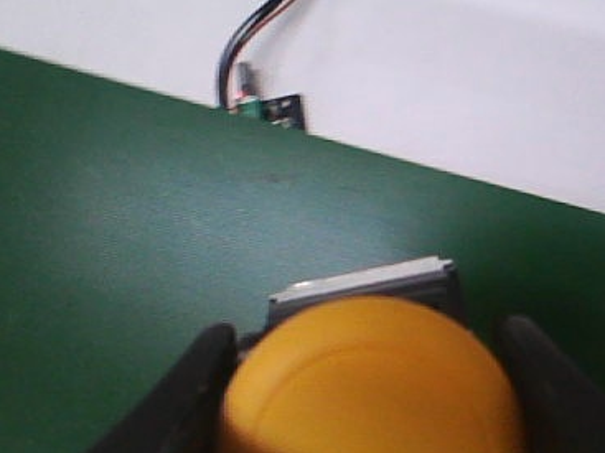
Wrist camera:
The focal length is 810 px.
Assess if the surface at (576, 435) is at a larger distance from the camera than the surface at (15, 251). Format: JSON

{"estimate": false}

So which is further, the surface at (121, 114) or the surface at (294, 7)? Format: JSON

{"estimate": "surface at (294, 7)"}

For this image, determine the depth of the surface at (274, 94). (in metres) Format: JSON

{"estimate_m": 0.320}

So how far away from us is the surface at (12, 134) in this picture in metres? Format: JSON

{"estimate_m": 0.266}

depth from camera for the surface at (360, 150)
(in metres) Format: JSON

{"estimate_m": 0.243}

